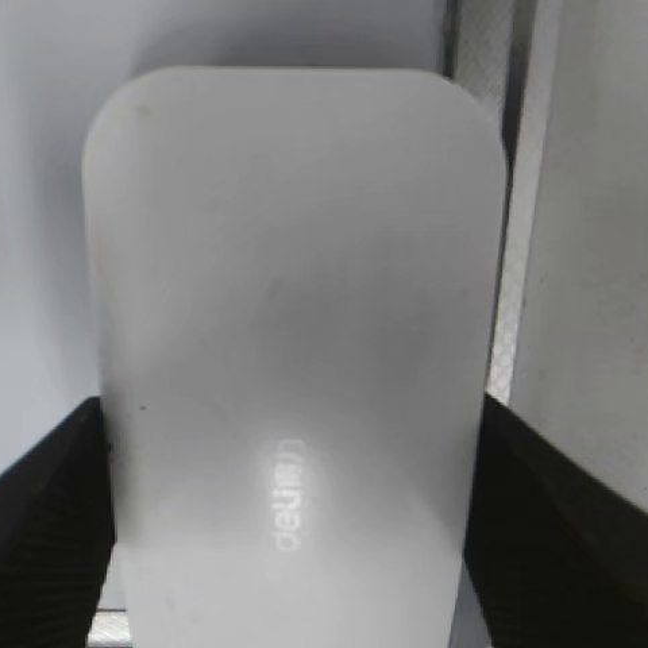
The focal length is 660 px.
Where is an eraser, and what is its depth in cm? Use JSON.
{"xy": [290, 270], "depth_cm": 9.8}
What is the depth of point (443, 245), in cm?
9.7
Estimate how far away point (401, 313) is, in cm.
10.0
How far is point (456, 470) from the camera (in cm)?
10.8
